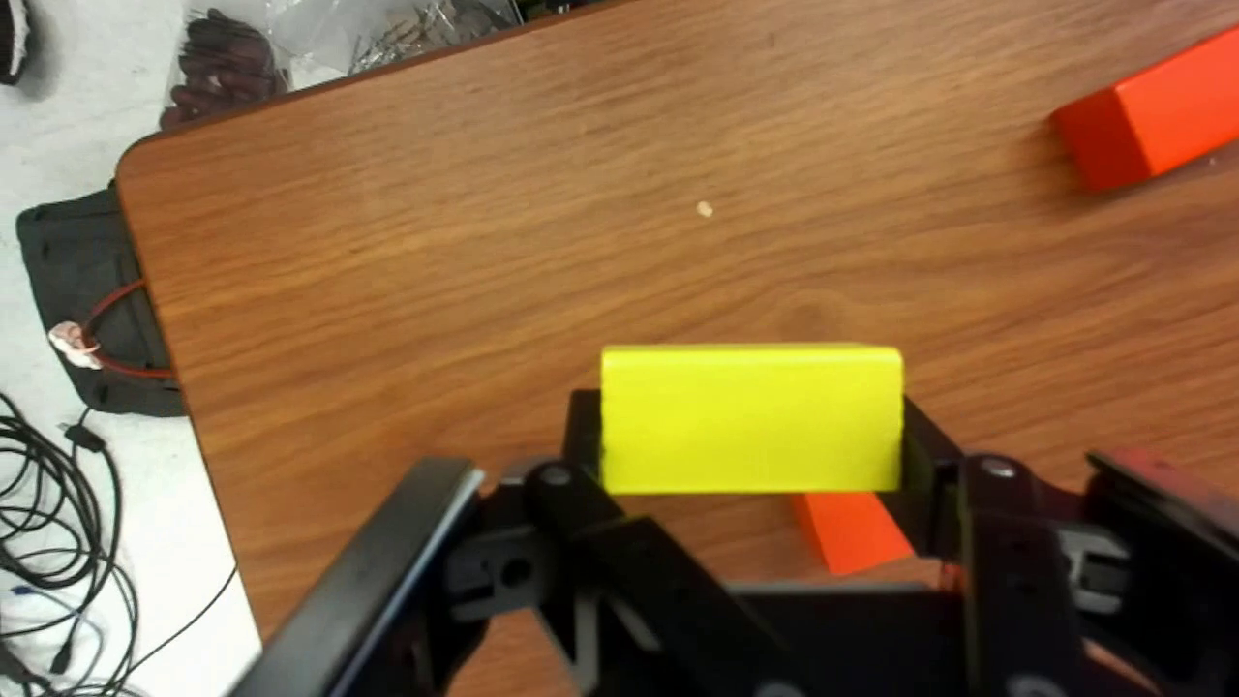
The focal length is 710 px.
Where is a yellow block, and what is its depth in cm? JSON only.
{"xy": [751, 420], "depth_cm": 14.1}
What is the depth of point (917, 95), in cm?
23.7
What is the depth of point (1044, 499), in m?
0.126
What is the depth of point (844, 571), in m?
0.219
